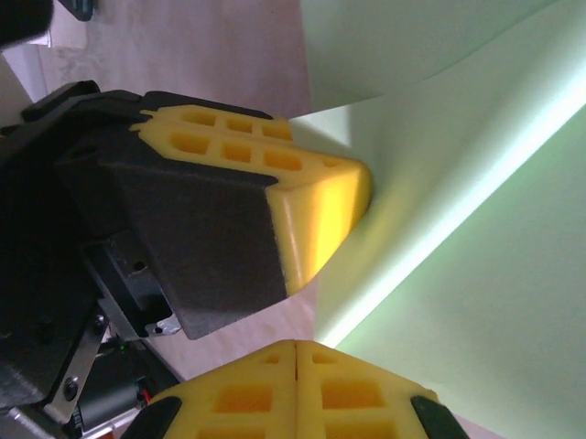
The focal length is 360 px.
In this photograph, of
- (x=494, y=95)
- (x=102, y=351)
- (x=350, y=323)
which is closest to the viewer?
(x=494, y=95)

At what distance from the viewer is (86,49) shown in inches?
12.50

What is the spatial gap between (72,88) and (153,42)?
0.105m

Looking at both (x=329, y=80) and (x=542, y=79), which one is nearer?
(x=542, y=79)

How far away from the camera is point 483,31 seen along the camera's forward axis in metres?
0.080

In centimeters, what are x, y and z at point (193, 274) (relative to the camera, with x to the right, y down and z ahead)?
(-2.5, 1.3, 9.2)

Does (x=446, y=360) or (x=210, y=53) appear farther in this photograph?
(x=210, y=53)

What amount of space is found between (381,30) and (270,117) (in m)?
0.042

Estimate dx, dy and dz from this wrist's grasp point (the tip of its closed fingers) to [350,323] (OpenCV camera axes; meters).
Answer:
(0.019, 0.000, 0.032)

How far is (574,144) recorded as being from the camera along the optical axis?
0.235 ft

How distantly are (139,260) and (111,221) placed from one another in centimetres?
1.4

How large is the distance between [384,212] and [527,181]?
1.47 inches

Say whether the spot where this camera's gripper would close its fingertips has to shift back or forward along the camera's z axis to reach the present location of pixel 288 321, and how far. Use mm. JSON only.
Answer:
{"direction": "forward", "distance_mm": 67}

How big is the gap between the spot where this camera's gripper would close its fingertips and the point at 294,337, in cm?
6.8

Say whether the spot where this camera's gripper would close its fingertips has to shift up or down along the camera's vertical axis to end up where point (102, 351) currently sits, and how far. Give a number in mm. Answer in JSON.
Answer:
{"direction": "down", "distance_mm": 94}

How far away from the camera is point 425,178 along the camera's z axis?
0.094 metres

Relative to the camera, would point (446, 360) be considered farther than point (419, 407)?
Yes

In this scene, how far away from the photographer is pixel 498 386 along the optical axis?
0.093m

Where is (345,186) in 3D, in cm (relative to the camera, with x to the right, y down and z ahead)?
(1.4, -1.0, 9.8)

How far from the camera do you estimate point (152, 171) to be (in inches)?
2.96

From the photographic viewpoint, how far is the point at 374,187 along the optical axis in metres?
0.109

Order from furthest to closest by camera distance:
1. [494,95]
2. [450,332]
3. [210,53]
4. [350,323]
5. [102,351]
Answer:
[102,351], [210,53], [350,323], [450,332], [494,95]

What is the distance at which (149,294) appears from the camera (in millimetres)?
110

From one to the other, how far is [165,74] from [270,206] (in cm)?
16.3

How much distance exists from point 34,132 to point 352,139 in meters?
0.082

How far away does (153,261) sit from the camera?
0.290ft

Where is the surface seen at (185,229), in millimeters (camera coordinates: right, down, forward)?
(-25, 1, 84)
